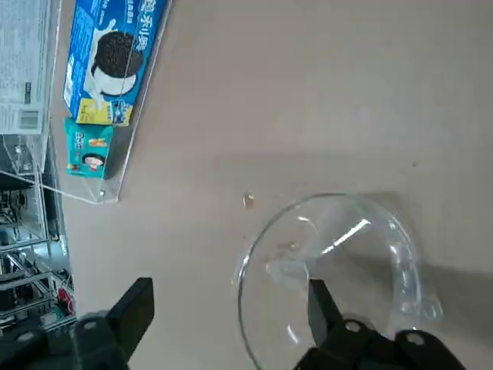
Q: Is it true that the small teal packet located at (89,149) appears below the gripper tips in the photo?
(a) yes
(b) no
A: b
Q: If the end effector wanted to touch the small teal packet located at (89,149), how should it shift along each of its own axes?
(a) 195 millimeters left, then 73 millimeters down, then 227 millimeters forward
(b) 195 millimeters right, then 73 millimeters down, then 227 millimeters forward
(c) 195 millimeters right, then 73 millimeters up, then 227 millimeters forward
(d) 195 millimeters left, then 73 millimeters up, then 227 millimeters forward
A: d
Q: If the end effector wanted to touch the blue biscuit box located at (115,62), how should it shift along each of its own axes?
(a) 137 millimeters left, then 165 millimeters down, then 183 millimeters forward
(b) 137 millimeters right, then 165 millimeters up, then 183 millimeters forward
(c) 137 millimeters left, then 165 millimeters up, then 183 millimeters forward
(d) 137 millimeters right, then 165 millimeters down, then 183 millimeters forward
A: c
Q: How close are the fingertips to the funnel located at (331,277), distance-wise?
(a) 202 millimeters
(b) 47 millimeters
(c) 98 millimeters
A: c
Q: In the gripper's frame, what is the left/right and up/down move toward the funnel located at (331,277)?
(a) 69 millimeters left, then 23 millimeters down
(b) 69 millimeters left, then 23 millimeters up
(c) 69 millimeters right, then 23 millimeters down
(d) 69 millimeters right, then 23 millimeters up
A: c
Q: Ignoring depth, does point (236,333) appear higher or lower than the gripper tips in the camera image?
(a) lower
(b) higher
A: a
